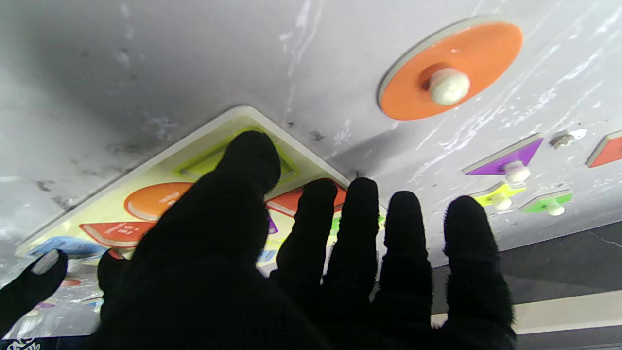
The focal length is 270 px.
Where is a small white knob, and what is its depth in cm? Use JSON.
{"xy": [450, 81], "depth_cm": 9.3}
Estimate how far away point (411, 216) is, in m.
0.139
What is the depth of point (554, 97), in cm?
12.2
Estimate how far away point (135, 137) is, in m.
0.110
